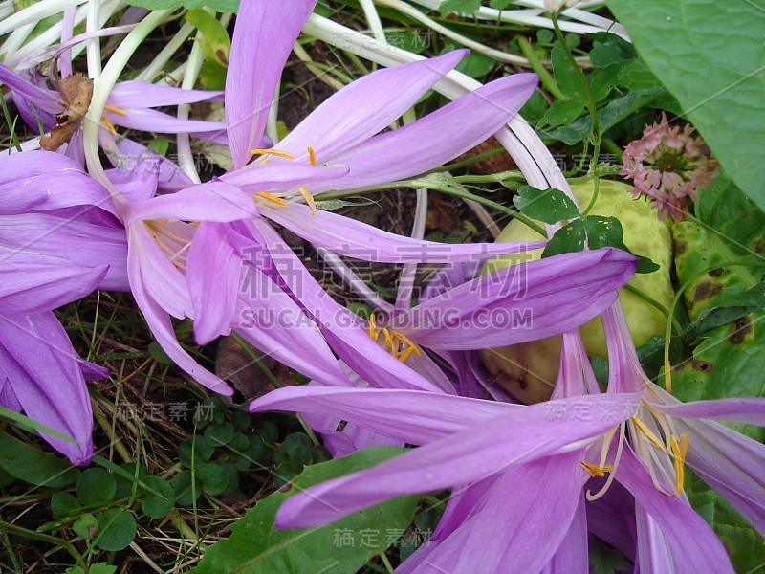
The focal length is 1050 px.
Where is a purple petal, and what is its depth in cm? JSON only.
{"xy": [453, 459], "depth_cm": 17.1}
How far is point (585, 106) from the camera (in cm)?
22.9
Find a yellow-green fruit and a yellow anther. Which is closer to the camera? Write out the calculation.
Yellow-green fruit: pixel (592, 333), depth ≈ 23.5 cm
Yellow anther: pixel (679, 459), depth ≈ 20.4 cm
Compare the depths: 20.4 < 23.5
Closer: yellow anther
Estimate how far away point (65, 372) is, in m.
0.214
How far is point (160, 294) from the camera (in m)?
0.207
